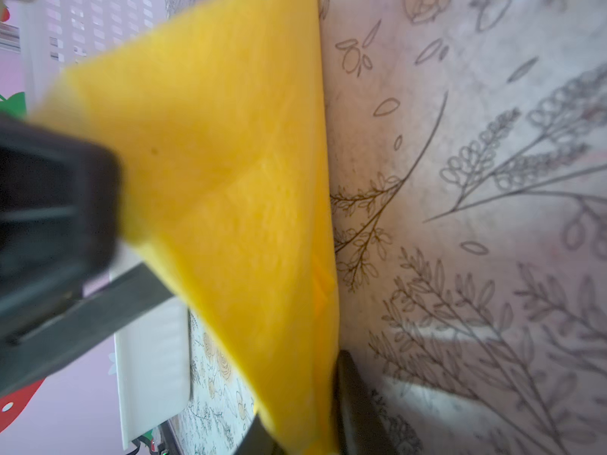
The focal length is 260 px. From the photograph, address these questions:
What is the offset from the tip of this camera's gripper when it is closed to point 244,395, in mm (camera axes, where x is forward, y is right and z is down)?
(85, -44, 59)

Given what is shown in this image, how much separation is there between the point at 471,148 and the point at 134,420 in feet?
1.143

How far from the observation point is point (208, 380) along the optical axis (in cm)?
24.9

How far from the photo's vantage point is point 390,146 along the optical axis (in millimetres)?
75

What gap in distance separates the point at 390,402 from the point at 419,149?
7.4 cm

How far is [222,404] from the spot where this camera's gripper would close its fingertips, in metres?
0.171

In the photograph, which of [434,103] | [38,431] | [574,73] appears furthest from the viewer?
[38,431]

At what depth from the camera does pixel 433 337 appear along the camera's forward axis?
0.069 m

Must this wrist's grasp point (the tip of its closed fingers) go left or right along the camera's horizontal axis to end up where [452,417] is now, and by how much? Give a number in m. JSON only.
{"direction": "right", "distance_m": 0.035}

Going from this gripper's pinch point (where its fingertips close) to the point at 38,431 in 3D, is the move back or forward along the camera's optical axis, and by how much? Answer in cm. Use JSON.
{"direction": "forward", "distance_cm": 45.3}

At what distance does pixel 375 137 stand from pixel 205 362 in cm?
26.0

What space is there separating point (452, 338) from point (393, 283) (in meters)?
0.020

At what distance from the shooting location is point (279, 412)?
6.8cm

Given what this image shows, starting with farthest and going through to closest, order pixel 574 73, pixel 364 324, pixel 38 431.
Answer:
1. pixel 38 431
2. pixel 364 324
3. pixel 574 73

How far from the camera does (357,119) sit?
0.084 meters

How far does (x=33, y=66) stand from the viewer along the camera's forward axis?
0.644 feet

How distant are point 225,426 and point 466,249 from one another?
240mm

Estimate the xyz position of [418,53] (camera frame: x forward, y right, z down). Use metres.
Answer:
(0.066, 0.031, -0.044)

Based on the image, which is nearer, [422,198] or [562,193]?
[562,193]

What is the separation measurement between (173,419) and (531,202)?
1.763 feet

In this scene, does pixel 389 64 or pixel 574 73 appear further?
pixel 389 64

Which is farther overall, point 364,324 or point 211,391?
point 211,391

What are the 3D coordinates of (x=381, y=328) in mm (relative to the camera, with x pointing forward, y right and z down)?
(83, 26, 31)

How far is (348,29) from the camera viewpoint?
8.4cm

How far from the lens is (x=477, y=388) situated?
61mm

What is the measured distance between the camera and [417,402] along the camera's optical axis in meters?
0.074

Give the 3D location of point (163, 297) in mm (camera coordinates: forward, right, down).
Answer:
(60, -31, 15)
